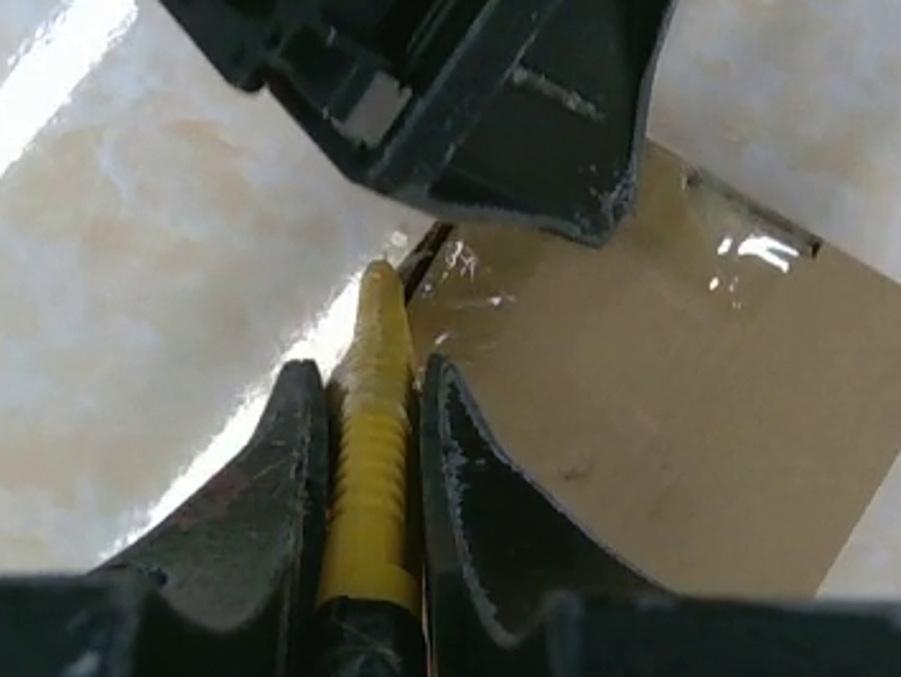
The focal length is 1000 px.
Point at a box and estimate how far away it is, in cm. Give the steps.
Position in the image: (708, 383)
Edges: (449, 235), (875, 491)
Size in the image = sqrt((875 - 449)^2 + (491 - 235)^2) = 497 px
Physical size: about 10.6 cm
Distance = focal length * physical size / size in the image = 1000 * 10.6 / 497 = 21.3 cm
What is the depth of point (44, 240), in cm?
27.1
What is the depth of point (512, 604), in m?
0.07
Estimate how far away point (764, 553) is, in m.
0.21
